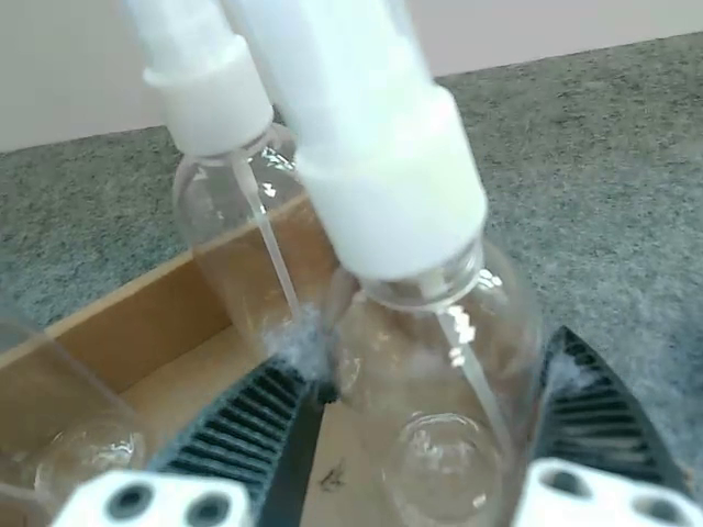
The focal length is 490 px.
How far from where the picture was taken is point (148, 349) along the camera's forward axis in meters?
0.188

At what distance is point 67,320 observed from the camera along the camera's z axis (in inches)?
6.63

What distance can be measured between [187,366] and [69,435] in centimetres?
4.5

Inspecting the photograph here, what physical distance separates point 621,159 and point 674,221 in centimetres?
4.3

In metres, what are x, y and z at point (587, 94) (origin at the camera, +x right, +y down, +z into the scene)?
(0.129, -0.091, 0.271)

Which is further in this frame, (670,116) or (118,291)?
(670,116)

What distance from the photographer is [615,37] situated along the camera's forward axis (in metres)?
0.297

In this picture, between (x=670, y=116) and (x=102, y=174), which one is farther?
(x=102, y=174)

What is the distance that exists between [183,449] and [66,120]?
312 millimetres

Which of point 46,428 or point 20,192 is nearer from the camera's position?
point 46,428

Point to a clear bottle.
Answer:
[441,331]

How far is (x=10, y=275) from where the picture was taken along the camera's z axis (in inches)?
9.84

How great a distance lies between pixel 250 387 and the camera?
101 mm

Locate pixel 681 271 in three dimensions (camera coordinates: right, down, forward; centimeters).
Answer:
(12.6, 0.4, 18.9)

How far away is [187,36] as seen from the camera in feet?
0.301

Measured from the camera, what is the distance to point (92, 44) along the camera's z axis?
0.957 feet

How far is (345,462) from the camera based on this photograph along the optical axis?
160 millimetres

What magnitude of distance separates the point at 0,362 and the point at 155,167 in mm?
166
